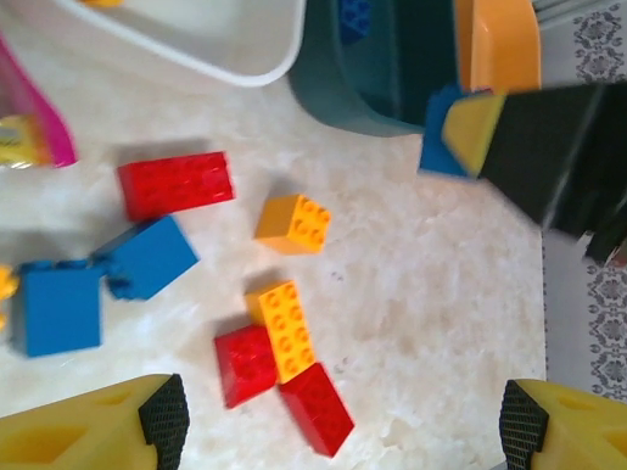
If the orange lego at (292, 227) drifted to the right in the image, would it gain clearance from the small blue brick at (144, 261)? Yes
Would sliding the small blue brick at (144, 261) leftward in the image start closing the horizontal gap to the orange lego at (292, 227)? No
